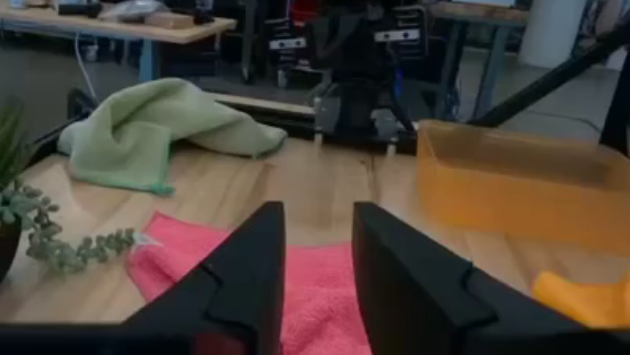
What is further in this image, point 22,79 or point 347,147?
point 22,79

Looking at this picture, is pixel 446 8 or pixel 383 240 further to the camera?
pixel 446 8

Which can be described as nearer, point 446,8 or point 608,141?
point 608,141

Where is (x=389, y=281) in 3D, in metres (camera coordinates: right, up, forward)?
(0.012, -0.017, 0.084)

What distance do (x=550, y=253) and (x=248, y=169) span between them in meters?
0.338

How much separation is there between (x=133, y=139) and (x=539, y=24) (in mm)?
4205

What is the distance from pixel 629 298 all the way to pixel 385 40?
1.083ft

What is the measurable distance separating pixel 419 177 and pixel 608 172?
0.221 meters

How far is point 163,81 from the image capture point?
2.041ft

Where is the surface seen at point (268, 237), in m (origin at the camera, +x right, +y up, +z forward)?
(-0.008, -0.010, 0.085)

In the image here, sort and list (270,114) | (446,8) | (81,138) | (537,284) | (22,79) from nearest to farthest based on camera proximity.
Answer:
(537,284) < (81,138) < (270,114) < (446,8) < (22,79)

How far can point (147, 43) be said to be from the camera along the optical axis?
6.401ft

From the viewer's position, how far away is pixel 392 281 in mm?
82

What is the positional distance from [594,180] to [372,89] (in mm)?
301

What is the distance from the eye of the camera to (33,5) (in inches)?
85.95

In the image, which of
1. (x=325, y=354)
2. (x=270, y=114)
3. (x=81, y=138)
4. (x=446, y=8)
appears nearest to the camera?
(x=325, y=354)

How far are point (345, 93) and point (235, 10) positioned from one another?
3.259m

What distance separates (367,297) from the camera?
9.5 cm

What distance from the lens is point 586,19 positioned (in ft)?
13.298

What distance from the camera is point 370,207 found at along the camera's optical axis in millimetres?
105

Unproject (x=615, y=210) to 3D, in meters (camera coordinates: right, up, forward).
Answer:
(0.297, -0.032, 0.528)

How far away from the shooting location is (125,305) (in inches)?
14.15

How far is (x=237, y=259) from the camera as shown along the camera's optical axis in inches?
2.99
